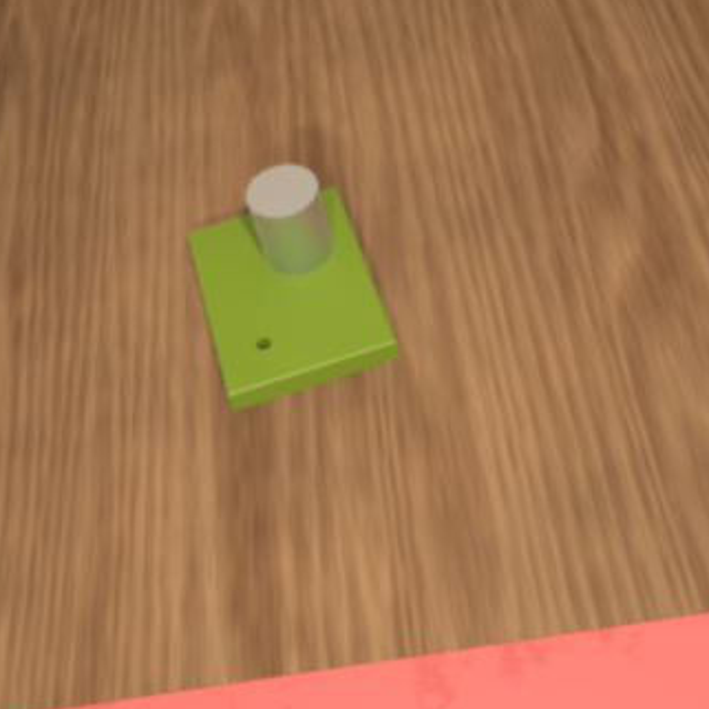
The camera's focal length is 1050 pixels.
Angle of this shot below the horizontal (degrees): 53°
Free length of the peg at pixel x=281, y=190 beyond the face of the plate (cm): 3 cm
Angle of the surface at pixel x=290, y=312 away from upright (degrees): 90°
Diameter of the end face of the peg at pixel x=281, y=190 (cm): 2 cm
